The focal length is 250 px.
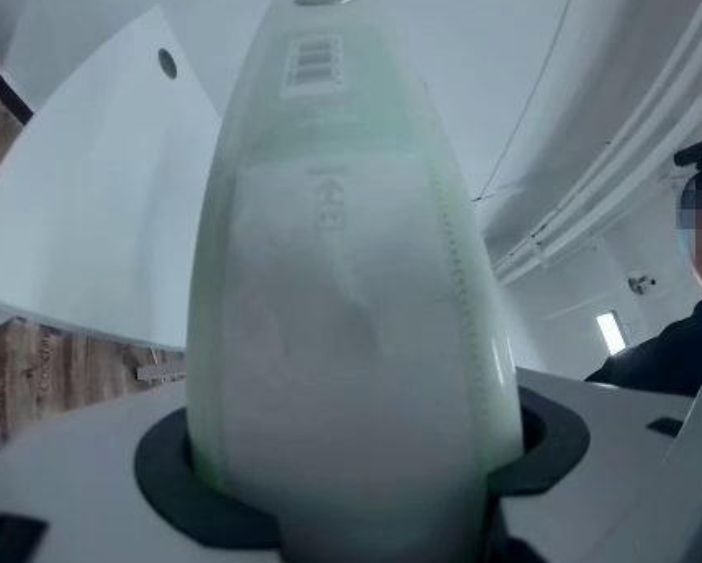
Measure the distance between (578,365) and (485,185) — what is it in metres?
2.231

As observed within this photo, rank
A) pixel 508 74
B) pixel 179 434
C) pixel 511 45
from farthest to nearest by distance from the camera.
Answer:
pixel 508 74, pixel 511 45, pixel 179 434

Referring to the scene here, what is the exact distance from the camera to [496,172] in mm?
1440

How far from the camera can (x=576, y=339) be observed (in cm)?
207.4

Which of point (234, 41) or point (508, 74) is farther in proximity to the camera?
point (508, 74)

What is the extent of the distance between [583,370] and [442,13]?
320.2 cm

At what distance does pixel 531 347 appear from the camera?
7.876ft

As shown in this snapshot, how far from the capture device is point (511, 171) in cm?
145.4

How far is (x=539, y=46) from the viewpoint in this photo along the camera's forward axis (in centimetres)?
58.2

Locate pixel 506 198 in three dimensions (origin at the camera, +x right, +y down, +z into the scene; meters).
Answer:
(1.361, -0.689, 1.830)

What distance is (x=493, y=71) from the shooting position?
2.334 ft

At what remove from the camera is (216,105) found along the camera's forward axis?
0.676m

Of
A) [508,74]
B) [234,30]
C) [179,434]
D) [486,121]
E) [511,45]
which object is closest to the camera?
[179,434]

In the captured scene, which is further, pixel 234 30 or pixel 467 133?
pixel 467 133

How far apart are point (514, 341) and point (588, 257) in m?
1.240

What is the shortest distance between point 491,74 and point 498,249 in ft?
7.957

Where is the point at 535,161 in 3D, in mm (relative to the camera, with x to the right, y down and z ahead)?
(1364, -845, 1387)

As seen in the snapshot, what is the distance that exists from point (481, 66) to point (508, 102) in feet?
1.015

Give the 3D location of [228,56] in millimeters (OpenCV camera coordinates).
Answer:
(-400, -671, 531)

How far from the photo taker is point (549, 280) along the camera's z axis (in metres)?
2.343

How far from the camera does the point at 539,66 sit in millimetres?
675

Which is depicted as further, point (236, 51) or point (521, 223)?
point (521, 223)

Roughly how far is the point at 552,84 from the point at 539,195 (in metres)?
1.414
